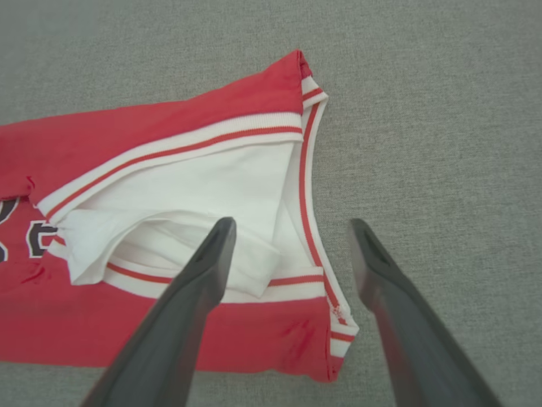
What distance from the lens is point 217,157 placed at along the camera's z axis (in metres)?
0.150

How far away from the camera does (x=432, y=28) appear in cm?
19.7

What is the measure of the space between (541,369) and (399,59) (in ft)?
0.657

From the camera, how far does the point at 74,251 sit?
0.489 ft

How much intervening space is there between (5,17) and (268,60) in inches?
12.14

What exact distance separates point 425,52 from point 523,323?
17.8 cm

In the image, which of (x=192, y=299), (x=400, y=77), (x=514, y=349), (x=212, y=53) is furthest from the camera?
(x=212, y=53)

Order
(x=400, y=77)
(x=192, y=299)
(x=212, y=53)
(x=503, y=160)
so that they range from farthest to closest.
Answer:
(x=212, y=53)
(x=400, y=77)
(x=503, y=160)
(x=192, y=299)

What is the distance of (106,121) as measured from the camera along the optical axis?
188 millimetres

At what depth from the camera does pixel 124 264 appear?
156 millimetres

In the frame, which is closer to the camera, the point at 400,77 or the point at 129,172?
the point at 129,172

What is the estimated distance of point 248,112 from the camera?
0.150m

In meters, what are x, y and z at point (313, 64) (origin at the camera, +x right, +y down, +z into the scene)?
(0.031, -0.100, 0.197)

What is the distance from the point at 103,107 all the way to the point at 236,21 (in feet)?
0.405

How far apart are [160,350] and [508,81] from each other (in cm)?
24.3

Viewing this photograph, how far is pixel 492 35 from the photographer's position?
0.621ft

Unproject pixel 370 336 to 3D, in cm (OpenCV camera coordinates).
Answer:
(5.2, 7.0, 14.4)

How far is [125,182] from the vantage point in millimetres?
158

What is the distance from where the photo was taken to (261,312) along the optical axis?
144 millimetres

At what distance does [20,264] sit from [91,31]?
0.670ft

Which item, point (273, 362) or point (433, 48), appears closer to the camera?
point (273, 362)

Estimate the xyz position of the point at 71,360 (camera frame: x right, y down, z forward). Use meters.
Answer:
(-0.114, 0.090, 0.158)

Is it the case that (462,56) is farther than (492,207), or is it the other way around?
(462,56)
